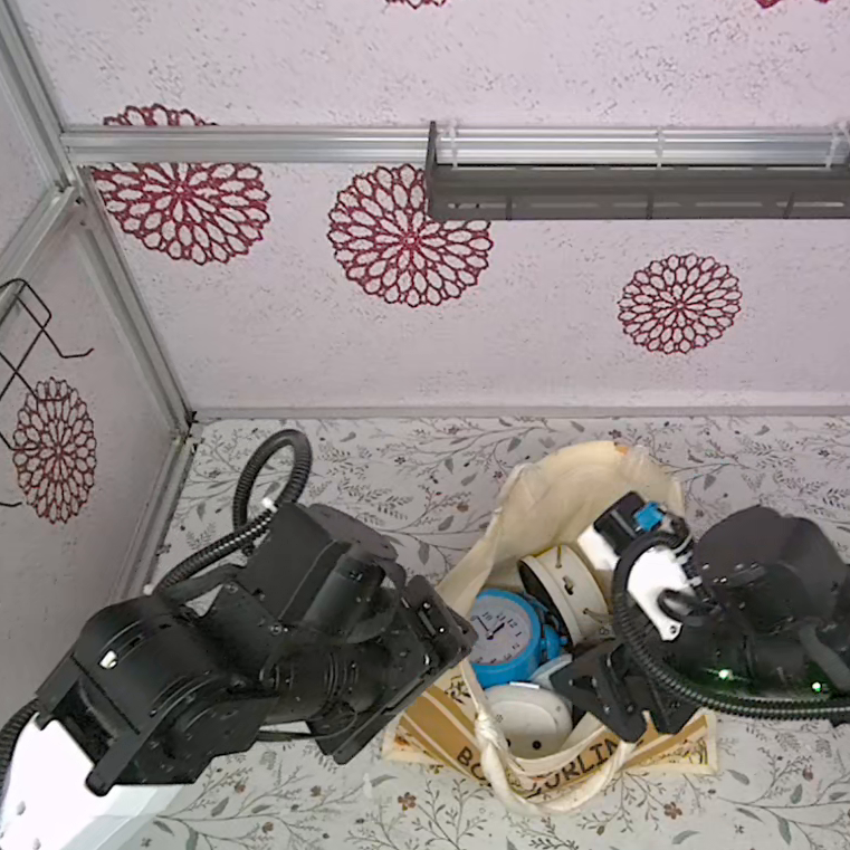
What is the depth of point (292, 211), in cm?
102.6
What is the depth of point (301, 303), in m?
1.129
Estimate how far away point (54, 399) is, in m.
0.969
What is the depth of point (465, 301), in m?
1.130
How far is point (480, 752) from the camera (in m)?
0.654
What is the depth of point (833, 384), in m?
1.257
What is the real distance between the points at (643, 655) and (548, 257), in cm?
74.0
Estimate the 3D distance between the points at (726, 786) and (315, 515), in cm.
62.8
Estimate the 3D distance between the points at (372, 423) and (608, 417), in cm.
34.9
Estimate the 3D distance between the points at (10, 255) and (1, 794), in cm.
69.7
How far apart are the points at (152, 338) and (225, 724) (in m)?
0.901
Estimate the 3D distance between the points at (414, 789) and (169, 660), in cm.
55.4
